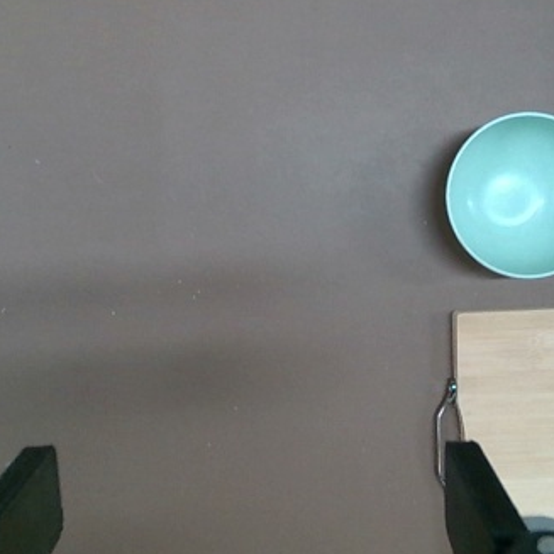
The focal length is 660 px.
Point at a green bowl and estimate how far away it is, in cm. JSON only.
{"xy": [527, 193], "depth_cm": 56.5}
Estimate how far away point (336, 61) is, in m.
0.575
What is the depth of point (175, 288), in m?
0.578
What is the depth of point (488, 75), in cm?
57.5
